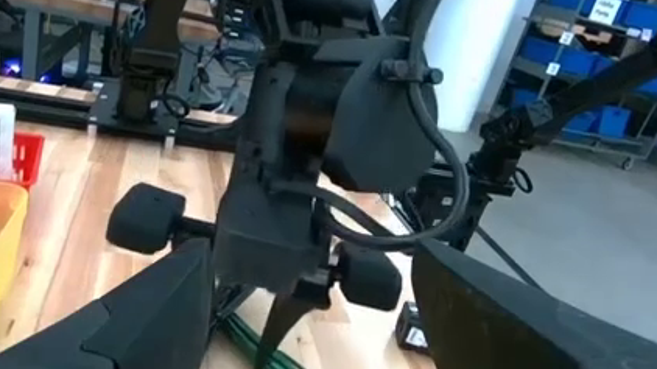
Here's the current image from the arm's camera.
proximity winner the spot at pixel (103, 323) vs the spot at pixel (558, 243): The spot at pixel (103, 323)
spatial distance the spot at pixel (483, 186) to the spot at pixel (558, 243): 2.51m
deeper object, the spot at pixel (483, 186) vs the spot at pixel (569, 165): The spot at pixel (569, 165)
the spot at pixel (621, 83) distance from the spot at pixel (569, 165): 4.55m
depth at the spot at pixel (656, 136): 5.50m
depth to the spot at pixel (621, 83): 0.77m
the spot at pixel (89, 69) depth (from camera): 3.29m
